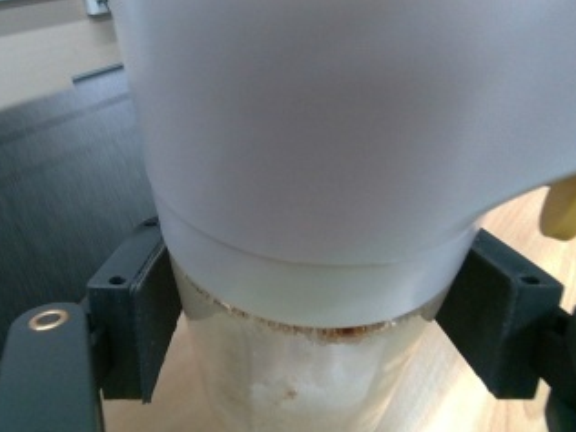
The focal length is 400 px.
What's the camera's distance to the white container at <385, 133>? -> Depth: 0.042 metres.
